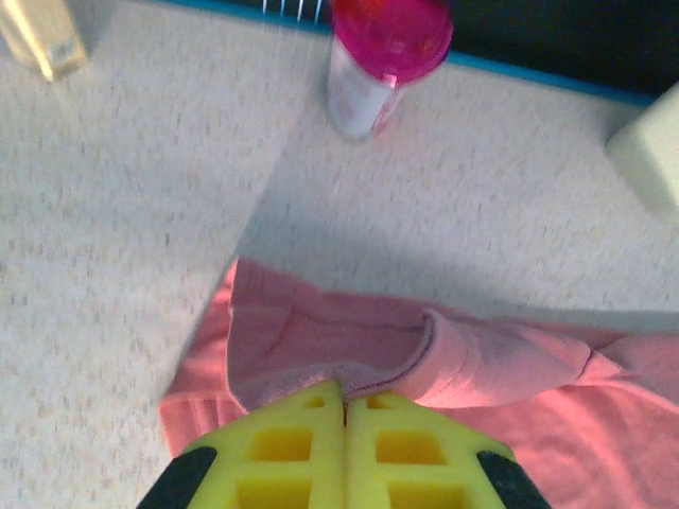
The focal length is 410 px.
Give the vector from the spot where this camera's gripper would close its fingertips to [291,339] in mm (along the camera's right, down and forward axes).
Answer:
(-34, 25, 190)

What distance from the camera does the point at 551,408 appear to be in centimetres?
31.3

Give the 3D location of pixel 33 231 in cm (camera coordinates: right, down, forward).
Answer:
(-21.2, -1.5, 28.2)

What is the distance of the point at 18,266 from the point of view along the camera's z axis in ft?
0.89

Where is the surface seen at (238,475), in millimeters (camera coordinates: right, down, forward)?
(-14, 31, 57)

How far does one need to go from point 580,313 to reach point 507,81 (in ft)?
0.88

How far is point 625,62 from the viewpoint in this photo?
0.49 metres

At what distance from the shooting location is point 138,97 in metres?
0.34

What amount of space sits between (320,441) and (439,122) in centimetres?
39.6

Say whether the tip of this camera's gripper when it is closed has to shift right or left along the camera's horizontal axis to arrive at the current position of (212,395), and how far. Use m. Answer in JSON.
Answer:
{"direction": "left", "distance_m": 0.082}

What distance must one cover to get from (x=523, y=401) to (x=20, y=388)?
1.111 feet

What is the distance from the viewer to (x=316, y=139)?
0.37m

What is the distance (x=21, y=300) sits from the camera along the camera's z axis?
264 mm

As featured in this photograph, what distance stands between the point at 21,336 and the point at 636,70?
66.9cm

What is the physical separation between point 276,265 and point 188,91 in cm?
17.8

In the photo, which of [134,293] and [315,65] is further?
[315,65]

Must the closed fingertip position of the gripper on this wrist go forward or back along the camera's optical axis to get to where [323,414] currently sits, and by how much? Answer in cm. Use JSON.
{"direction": "back", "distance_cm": 1.9}

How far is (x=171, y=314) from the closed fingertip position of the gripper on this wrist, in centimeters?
22.2

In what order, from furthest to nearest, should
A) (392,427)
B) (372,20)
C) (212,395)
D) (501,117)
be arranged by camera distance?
(501,117), (372,20), (212,395), (392,427)

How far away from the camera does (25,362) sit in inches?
9.89

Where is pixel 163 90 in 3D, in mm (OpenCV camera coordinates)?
(-151, -141, 353)

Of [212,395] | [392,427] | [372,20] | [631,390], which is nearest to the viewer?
[392,427]

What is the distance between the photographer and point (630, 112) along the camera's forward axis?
49.2 cm

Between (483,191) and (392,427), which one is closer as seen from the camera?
(392,427)

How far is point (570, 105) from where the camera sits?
0.47 metres

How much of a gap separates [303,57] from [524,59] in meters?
0.27
